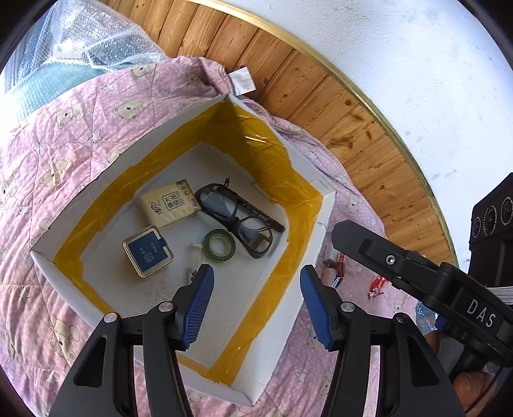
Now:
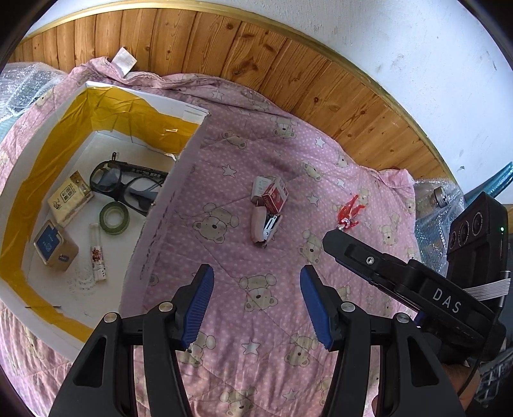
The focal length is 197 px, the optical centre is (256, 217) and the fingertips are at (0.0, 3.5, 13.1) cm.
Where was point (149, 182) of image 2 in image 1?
[259, 223]
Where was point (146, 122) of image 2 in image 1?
[271, 167]
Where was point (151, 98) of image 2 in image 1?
[290, 151]
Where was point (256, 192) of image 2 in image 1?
[331, 256]
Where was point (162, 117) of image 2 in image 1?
[291, 172]
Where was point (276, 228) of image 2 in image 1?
[338, 287]
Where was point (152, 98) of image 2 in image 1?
[291, 151]
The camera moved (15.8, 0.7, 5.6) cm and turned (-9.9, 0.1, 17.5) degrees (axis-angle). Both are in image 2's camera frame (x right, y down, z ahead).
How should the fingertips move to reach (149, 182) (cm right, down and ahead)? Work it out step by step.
In image 1: (259, 223)
Lens distortion: too large to triangulate
Estimated depth ≈ 26.1 cm
Right of the camera ≈ -16.0 cm
Down from the camera ≈ -5.3 cm
Offset = (right, down, depth) - fingertips = (-16.0, -5.3, 26.1) - (0.0, 3.5, 13.1) = (-16.0, -8.8, 13.0) cm
Between the fingers? no
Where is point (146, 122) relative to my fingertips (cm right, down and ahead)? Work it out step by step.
In image 1: (271, 167)
Lens distortion: too large to triangulate
Estimated depth ≈ 24.1 cm
Right of the camera ≈ -16.7 cm
Down from the camera ≈ -14.4 cm
Offset = (right, down, depth) - fingertips = (-16.7, -14.4, 24.1) - (0.0, 3.5, 13.1) = (-16.7, -17.9, 11.0) cm
Between the fingers? no
